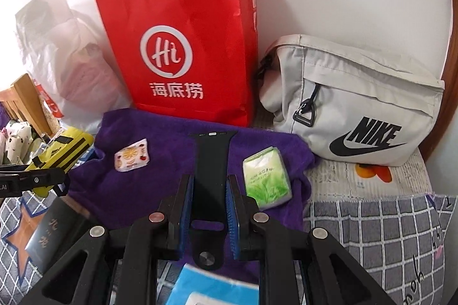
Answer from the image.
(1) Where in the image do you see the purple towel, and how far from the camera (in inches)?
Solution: (170, 156), 12.4 in
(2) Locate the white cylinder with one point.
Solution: I can't spot any white cylinder.
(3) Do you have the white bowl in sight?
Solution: No.
